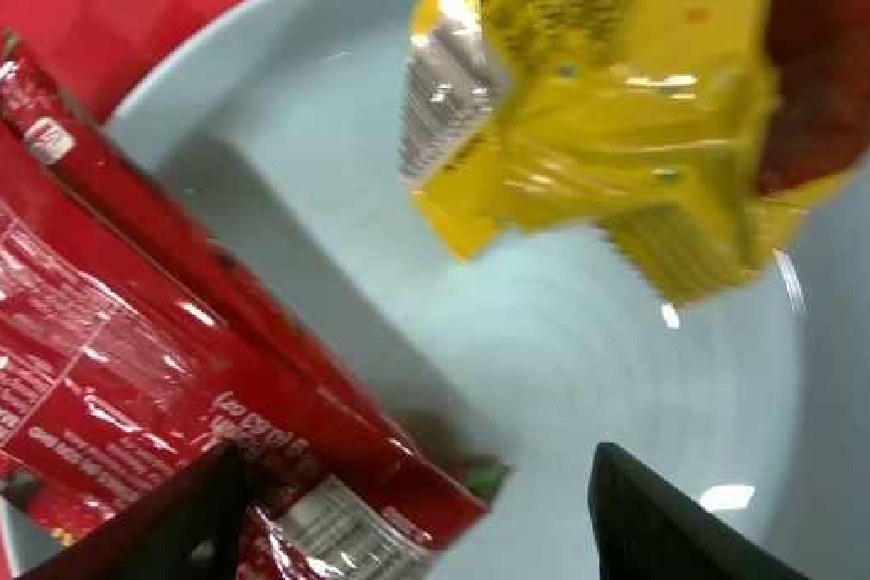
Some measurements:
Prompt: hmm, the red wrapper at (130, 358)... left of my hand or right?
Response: Horizontally, the red wrapper at (130, 358) is offset from the gripper to the left.

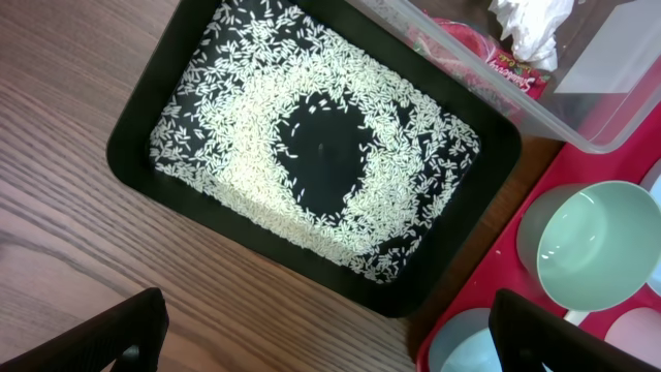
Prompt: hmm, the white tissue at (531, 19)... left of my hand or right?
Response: Horizontally, the white tissue at (531, 19) is offset from the gripper to the right.

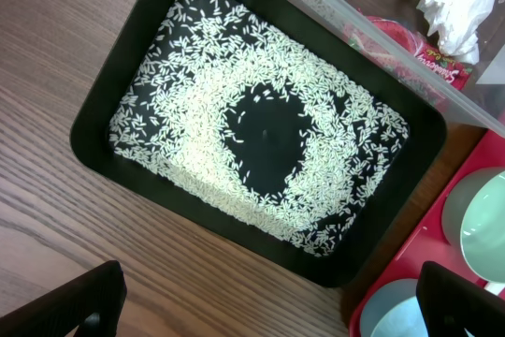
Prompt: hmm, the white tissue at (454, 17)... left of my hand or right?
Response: Horizontally, the white tissue at (454, 17) is offset from the gripper to the right.

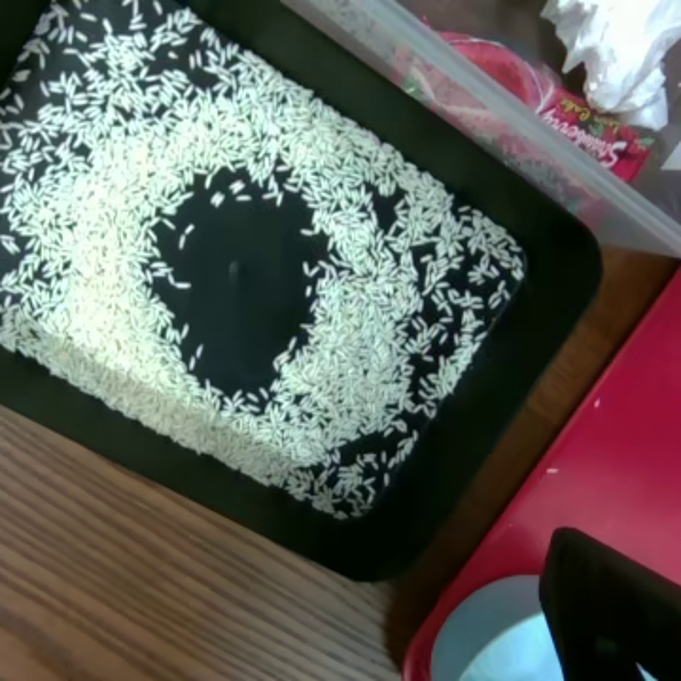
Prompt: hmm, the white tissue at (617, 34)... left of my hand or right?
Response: Horizontally, the white tissue at (617, 34) is offset from the gripper to the right.

